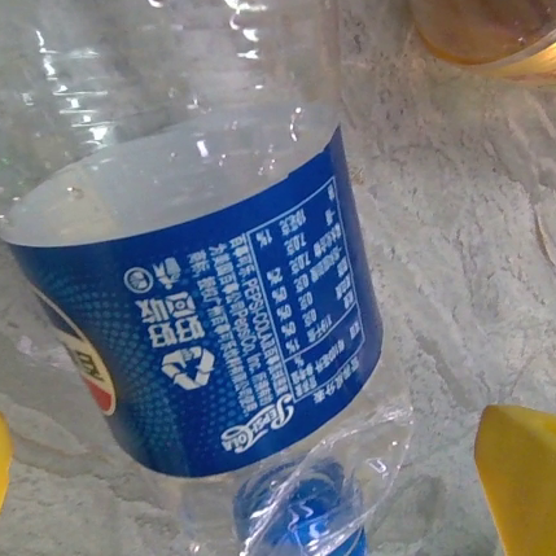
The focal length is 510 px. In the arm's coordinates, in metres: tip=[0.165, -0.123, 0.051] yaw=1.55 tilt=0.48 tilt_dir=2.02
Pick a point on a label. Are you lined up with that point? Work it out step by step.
Label: at (219, 332)
Spot straight below the gripper: (171, 350)
Error right in the picture ≈ -0.010 m (measured parallel to the ground, though from here the point appears right of the landing spot)
Error up in the picture ≈ 0.028 m
Picture right, in the arm's axes = (cos(yaw), sin(yaw)) = (cos(1.55), sin(1.55)) = (0.021, 1.000)
Picture up, in the arm's axes = (-sin(yaw), cos(yaw)) = (-1.000, 0.021)
Move = error right × picture right + error up × picture up = -0.010 × (0.021, 1.000) + 0.028 × (-1.000, 0.021) = (-0.028, -0.009) m
New position = tip + move = (0.165, -0.123) + (-0.028, -0.009) = (0.137, -0.132) m
Length of the move = √((-0.028)² + (-0.009)²) = 0.029 m
Lined up (within 0.02 m)? 0.029 ≥ 0.02, so no
